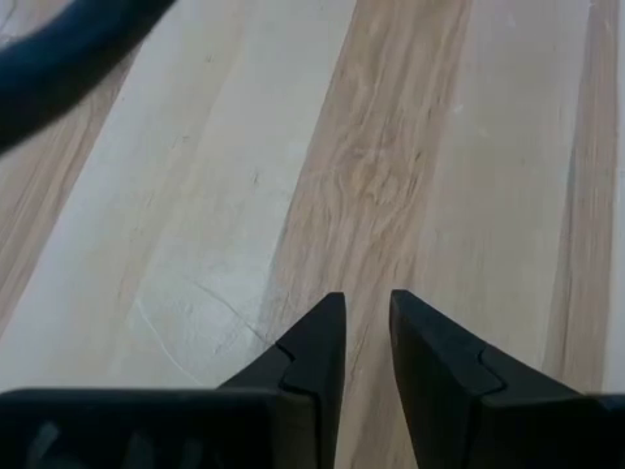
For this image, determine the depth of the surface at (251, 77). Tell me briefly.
Roughly 0.173 m.
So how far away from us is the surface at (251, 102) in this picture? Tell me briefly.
The depth is 0.169 m.
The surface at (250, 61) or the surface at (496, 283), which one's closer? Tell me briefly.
That's the surface at (496, 283).
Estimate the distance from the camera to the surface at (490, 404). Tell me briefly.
Depth: 0.054 m.
